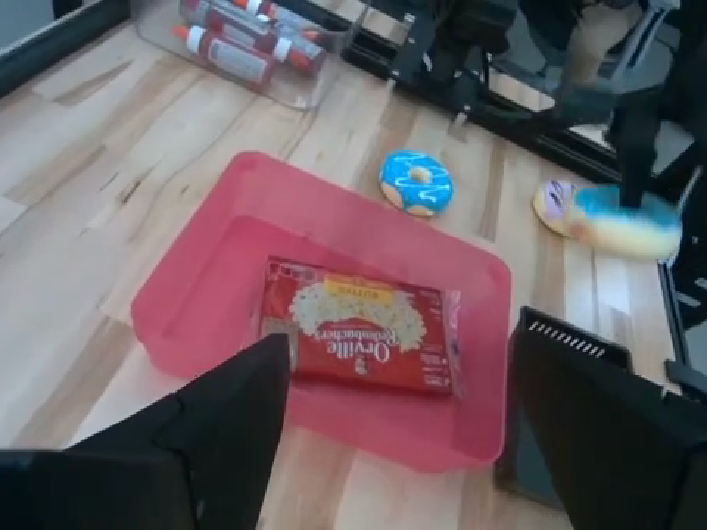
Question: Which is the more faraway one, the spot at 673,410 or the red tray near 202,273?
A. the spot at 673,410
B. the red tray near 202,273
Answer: B. the red tray near 202,273

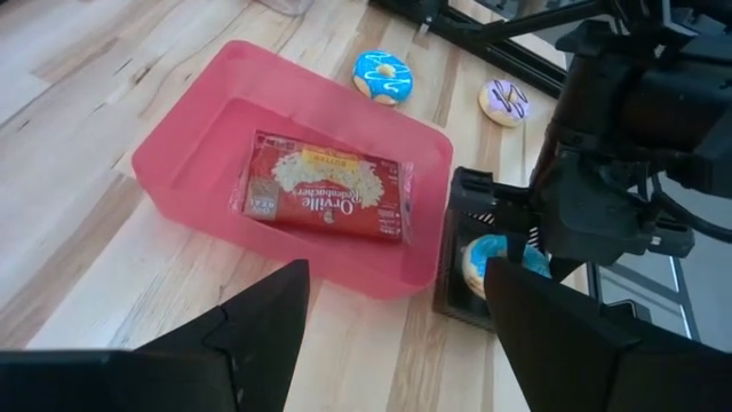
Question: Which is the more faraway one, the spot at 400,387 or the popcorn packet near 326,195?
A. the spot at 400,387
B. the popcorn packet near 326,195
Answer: B. the popcorn packet near 326,195

